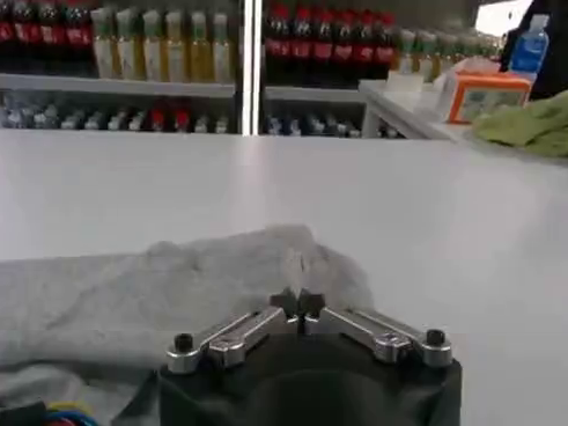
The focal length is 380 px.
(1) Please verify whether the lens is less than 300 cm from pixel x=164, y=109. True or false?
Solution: True
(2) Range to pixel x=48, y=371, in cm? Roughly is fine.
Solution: The depth is 20 cm.
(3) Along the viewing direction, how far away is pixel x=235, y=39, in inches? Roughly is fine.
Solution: 48 in or so.
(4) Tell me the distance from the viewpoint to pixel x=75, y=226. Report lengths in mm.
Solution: I'd estimate 334 mm.
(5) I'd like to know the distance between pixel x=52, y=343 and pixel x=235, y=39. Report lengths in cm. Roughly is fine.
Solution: I'd say 118 cm.
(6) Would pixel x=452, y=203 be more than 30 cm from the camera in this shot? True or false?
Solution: True
